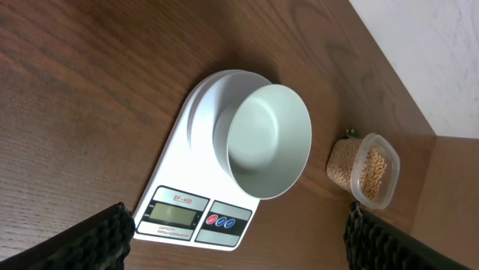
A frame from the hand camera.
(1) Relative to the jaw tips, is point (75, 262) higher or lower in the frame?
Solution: Lower.
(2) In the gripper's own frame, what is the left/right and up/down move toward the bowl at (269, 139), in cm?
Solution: 3.6 cm right; 6.7 cm down.
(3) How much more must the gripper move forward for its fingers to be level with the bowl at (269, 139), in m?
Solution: 0.203 m.
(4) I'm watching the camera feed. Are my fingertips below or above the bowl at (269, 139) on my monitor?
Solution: Below.
